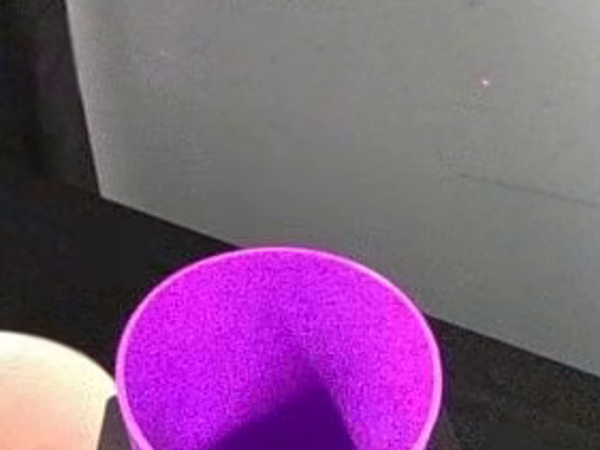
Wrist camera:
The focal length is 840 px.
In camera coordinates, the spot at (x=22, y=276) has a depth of 0.516 metres.
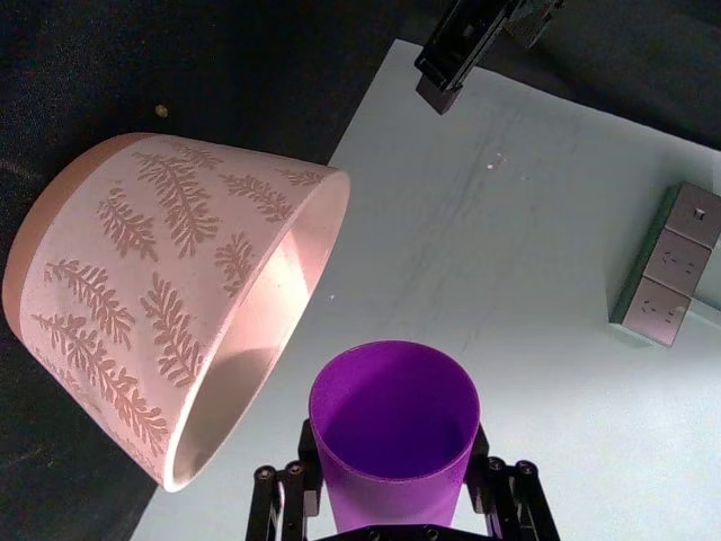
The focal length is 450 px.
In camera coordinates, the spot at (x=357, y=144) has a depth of 0.772 metres.
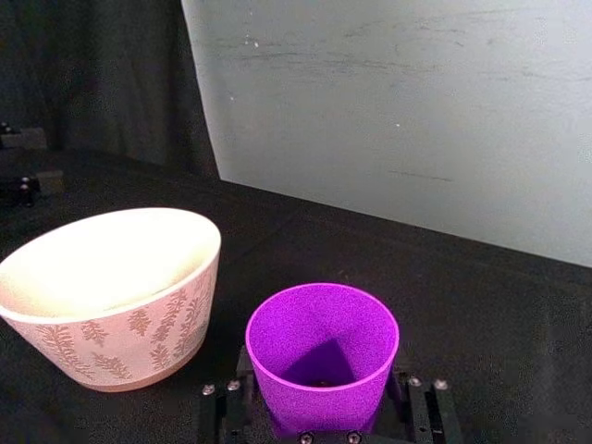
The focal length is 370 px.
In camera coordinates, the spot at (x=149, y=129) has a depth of 0.863 metres.
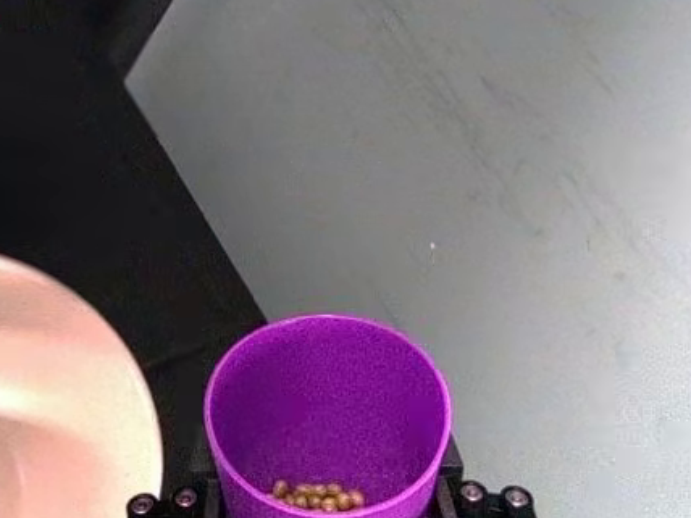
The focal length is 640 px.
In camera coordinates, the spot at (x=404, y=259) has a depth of 0.742 metres.
